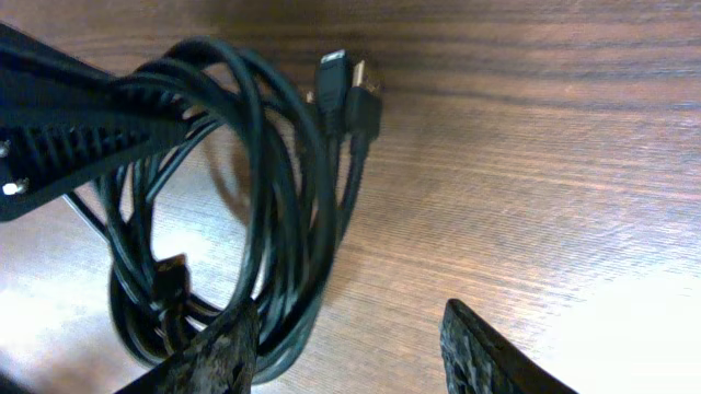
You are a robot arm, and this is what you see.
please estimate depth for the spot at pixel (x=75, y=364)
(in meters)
about 0.328 meters
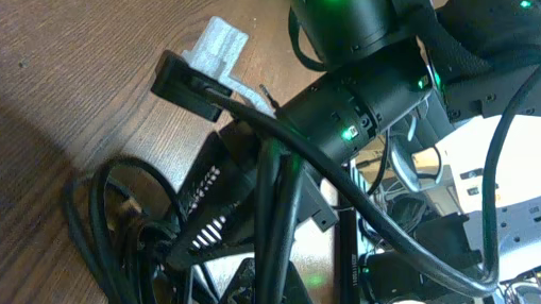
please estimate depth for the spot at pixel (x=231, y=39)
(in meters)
about 0.182 meters
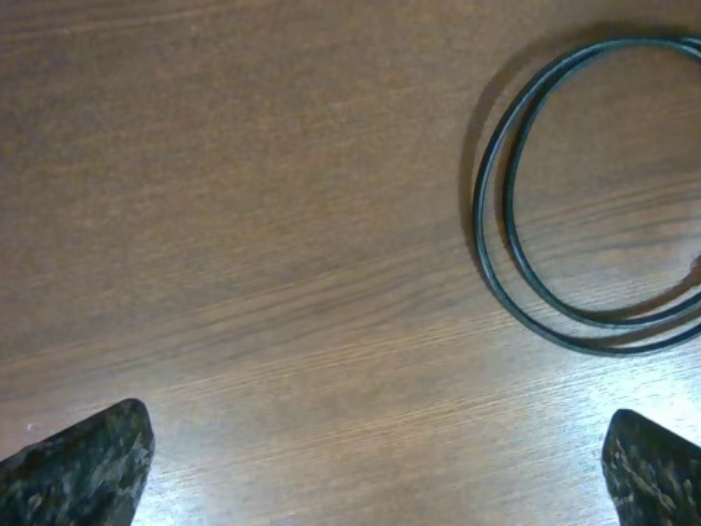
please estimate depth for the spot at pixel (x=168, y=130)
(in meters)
about 0.240 meters
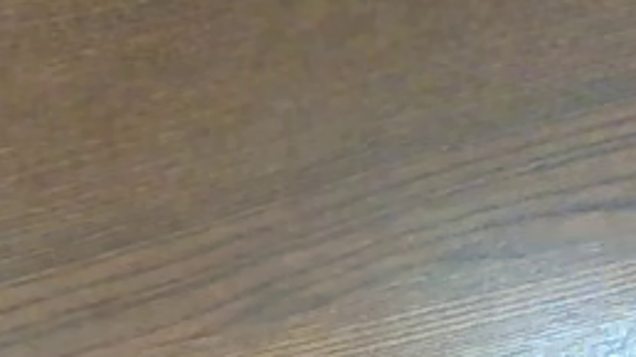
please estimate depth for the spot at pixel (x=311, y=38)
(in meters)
about 0.256 meters
